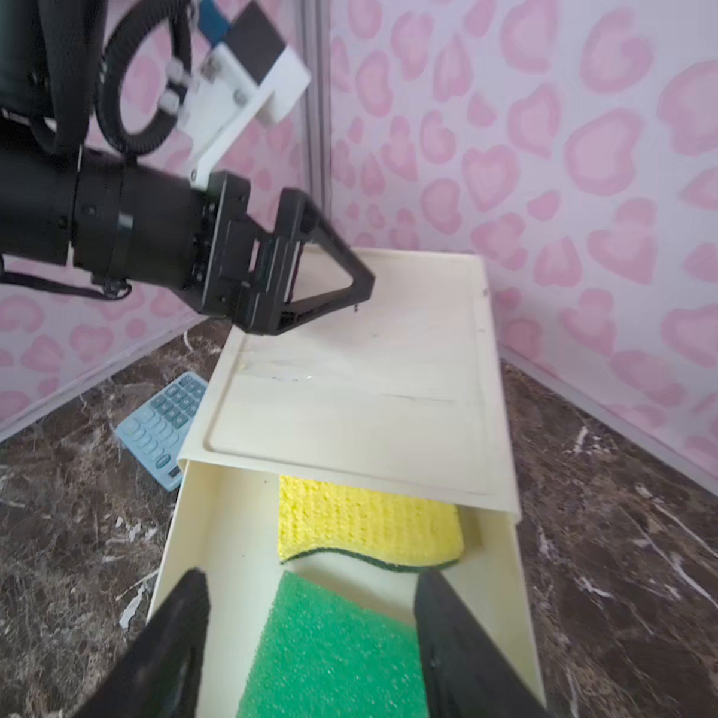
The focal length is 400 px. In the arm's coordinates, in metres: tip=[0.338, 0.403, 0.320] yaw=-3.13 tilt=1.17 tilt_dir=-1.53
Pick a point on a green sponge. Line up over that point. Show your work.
Green sponge: at (329, 652)
Spot straight below the gripper: (329, 667)
Error right in the picture ≈ 0.000 m
Error up in the picture ≈ 0.006 m
Picture right, in the arm's axes = (cos(yaw), sin(yaw)) = (cos(-3.13), sin(-3.13)) = (-1.000, -0.012)
Picture up, in the arm's axes = (-sin(yaw), cos(yaw)) = (0.012, -1.000)
Move = error right × picture right + error up × picture up = 0.000 × (-1.000, -0.012) + 0.006 × (0.012, -1.000) = (0.000, -0.006) m
Goal = tip + move = (0.338, 0.403) + (0.000, -0.006) = (0.338, 0.397) m
Distance to move = √(0.000² + (-0.006)²) = 0.006 m
Already lined up (within 0.02 m)? 0.006 < 0.02, so yes
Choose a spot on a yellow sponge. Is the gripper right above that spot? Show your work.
Yellow sponge: at (367, 523)
Spot straight below the gripper: (329, 667)
Error right in the picture ≈ 0.025 m
Error up in the picture ≈ 0.067 m
Picture right, in the arm's axes = (cos(yaw), sin(yaw)) = (cos(-3.13), sin(-3.13)) = (-1.000, -0.012)
Picture up, in the arm's axes = (-sin(yaw), cos(yaw)) = (0.012, -1.000)
Move = error right × picture right + error up × picture up = 0.025 × (-1.000, -0.012) + 0.067 × (0.012, -1.000) = (-0.024, -0.067) m
Goal = tip + move = (0.338, 0.403) + (-0.024, -0.067) = (0.314, 0.336) m
Distance to move = √((-0.024)² + (-0.067)²) = 0.071 m
Lined up (within 0.02 m)? 0.071 ≥ 0.02, so no
